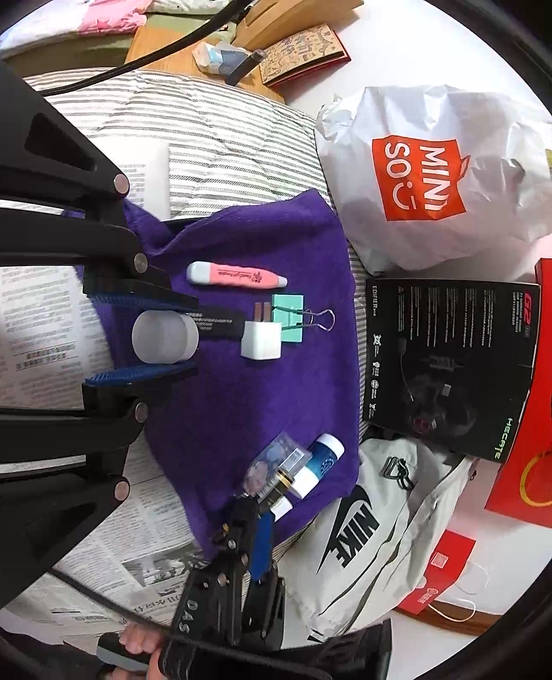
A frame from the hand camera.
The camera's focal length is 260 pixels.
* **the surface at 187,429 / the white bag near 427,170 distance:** 300 mm
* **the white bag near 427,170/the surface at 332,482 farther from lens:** The surface at 332,482
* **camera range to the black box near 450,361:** 241 mm
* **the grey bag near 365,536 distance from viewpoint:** 256 mm
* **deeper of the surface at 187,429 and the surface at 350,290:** The surface at 350,290
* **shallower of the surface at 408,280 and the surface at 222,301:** The surface at 222,301
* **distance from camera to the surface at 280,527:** 248 mm
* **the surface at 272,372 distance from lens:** 239 mm
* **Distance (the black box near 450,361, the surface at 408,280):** 110 mm
